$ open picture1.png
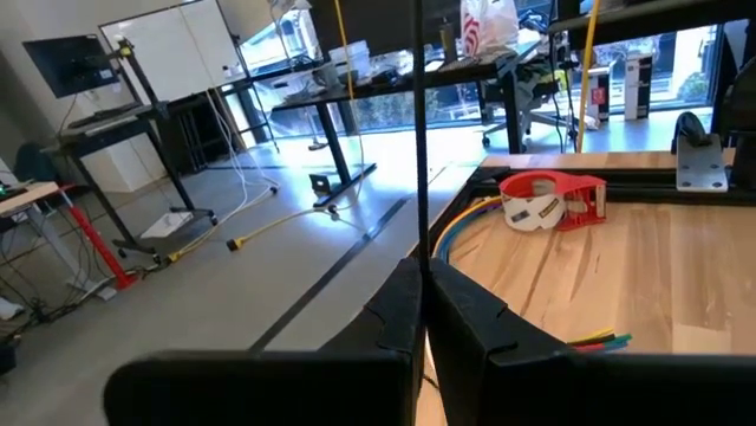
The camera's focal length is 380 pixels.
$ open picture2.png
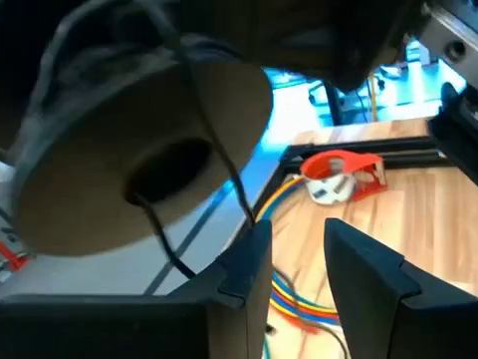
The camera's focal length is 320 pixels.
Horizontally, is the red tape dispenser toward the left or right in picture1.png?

Right.

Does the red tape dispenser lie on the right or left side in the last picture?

Right.

